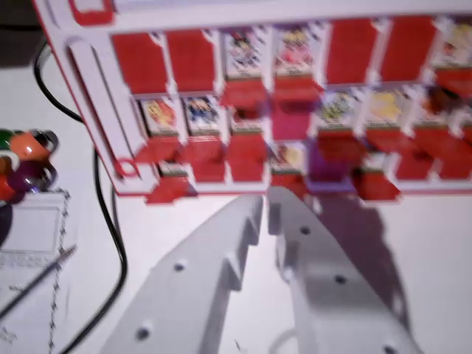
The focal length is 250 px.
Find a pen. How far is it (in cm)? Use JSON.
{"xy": [53, 265], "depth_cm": 23.0}
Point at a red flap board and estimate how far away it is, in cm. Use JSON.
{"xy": [352, 36], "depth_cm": 14.4}
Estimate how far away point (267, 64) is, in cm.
15.8
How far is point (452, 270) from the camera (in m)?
0.19
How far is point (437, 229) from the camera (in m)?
0.20
